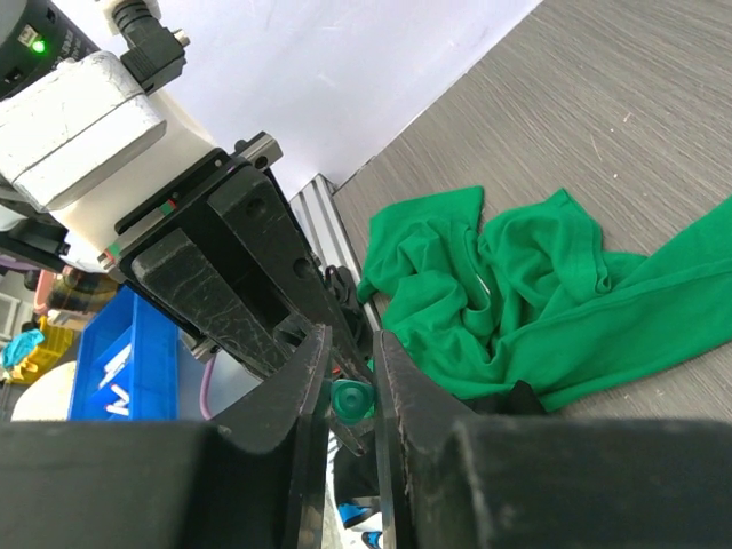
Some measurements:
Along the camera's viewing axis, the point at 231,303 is 7.2 inches out.
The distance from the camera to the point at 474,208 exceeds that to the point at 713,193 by 5.8 inches.
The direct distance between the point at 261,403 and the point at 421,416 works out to 1.1 inches.
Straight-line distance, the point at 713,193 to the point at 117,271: 17.4 inches.
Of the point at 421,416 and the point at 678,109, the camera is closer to the point at 421,416.
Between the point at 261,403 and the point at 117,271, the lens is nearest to the point at 261,403.
